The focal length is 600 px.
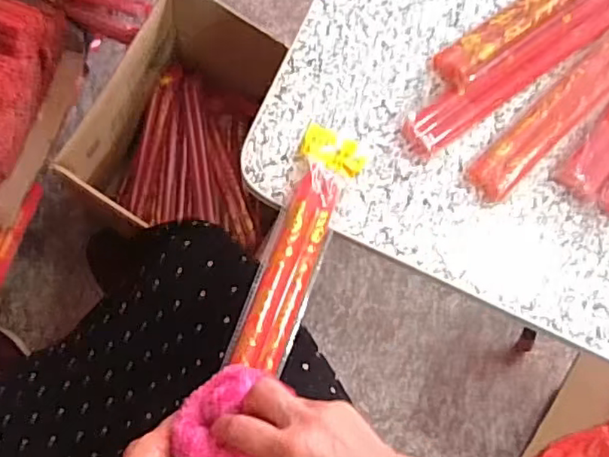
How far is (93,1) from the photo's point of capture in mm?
912

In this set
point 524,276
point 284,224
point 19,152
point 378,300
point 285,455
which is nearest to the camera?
point 285,455

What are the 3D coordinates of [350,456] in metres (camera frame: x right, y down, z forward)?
(0.028, 0.140, 0.361)

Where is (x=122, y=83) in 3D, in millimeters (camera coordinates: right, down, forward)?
(-266, -208, 880)

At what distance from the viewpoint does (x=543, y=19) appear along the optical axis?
0.558 m

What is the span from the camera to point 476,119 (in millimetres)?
555

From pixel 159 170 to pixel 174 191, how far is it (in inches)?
1.76

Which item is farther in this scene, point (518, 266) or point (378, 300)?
point (378, 300)

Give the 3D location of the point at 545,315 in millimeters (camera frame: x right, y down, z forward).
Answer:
(204, 77, 532)

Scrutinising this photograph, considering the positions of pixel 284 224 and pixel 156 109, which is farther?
pixel 156 109

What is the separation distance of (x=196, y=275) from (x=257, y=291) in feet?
0.427

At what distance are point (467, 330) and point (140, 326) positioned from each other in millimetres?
743

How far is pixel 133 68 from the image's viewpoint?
88.2 centimetres

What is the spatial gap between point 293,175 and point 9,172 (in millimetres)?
590

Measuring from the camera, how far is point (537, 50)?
0.568 meters

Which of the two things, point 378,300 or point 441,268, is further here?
point 378,300

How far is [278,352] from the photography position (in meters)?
0.458

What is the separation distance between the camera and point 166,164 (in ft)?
3.452

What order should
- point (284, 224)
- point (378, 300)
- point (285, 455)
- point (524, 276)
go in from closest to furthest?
1. point (285, 455)
2. point (284, 224)
3. point (524, 276)
4. point (378, 300)

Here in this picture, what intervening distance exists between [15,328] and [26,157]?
1.094ft

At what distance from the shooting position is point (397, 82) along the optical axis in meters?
0.554

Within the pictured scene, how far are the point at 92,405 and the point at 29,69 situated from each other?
511mm

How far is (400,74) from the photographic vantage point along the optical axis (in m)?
0.556
